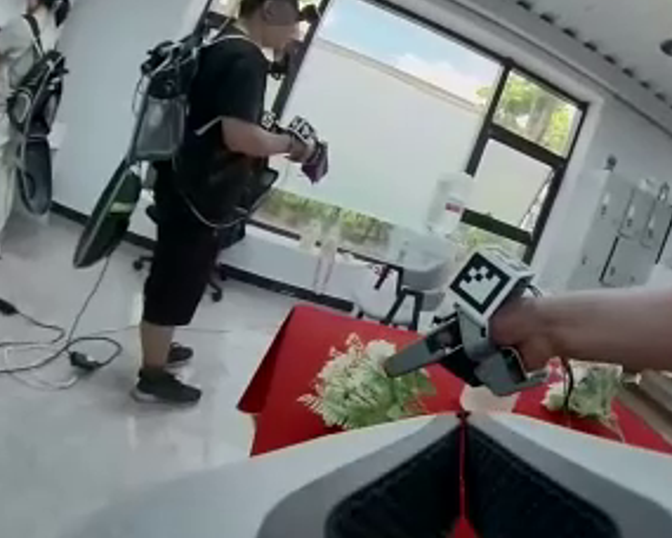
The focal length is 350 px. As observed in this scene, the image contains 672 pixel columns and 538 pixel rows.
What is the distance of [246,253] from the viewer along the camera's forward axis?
2926 mm

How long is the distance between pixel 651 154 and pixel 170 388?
4176 millimetres

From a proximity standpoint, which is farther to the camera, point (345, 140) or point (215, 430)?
point (345, 140)

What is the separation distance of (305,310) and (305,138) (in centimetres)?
73.6

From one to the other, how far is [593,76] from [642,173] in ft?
3.703

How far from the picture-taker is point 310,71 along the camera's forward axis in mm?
2882

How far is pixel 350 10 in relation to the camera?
272.3cm

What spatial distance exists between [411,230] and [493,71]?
1692mm

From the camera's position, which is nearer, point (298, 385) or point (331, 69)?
point (298, 385)

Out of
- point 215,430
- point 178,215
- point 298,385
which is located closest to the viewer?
point 298,385

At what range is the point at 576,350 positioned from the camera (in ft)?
0.995

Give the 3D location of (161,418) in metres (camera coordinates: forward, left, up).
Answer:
(1.470, 0.738, -0.603)

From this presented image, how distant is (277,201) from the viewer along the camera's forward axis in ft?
10.509

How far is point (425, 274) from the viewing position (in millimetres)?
2206

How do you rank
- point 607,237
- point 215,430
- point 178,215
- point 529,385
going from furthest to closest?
1. point 607,237
2. point 215,430
3. point 178,215
4. point 529,385

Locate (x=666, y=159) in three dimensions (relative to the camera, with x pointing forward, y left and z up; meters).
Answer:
(2.450, -3.248, 1.119)

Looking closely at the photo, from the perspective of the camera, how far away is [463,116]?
289.7 cm

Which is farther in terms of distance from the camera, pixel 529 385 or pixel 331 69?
pixel 331 69

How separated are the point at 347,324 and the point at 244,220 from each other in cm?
207.6

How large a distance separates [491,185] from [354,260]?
146.2cm

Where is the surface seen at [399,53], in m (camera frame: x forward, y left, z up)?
(2.807, -0.454, 1.894)

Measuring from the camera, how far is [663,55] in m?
1.699

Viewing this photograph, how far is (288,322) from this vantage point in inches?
29.33
